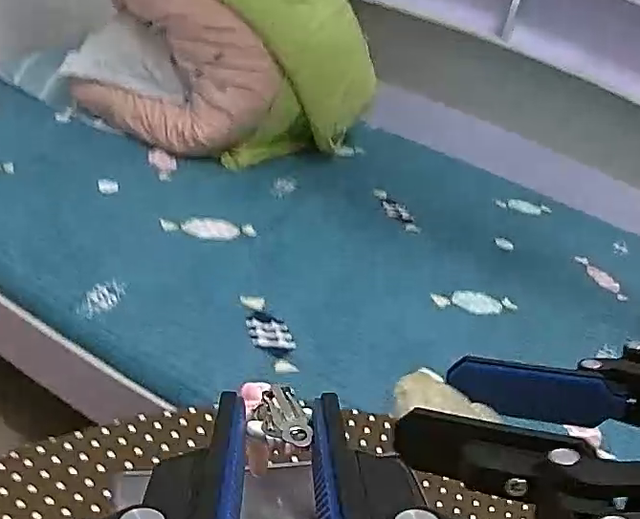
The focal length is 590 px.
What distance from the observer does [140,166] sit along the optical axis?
118.4 cm

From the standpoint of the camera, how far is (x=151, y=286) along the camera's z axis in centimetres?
88.3

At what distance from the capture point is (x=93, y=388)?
79.0 cm

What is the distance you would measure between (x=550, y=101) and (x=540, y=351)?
2.669 feet

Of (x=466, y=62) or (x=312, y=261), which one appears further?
(x=466, y=62)

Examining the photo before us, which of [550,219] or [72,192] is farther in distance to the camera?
[550,219]

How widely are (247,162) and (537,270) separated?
2.244 feet

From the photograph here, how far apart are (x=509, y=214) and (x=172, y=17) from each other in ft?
3.047

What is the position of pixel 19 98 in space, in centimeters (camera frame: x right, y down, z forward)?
(-75.7, -41.3, 131.2)

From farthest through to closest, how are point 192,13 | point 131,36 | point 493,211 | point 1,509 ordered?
point 493,211, point 131,36, point 192,13, point 1,509

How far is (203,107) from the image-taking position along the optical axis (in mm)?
1207

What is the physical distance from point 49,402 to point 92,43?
838mm

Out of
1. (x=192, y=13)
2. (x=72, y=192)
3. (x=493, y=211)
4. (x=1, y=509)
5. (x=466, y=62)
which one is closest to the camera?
(x=1, y=509)

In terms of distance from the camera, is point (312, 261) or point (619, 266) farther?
point (619, 266)

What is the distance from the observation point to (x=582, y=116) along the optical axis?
57.34 inches

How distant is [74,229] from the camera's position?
94.9 centimetres

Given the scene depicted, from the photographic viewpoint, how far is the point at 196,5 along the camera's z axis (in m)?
1.169

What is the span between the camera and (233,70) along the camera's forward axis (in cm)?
118.3

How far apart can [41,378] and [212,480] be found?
2.871 ft

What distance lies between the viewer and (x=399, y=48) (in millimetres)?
1578

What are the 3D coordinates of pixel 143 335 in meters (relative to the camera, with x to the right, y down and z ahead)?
(-0.247, 0.106, 0.792)

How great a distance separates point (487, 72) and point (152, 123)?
901 millimetres

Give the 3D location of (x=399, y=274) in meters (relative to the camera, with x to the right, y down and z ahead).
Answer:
(0.147, 0.028, 1.078)
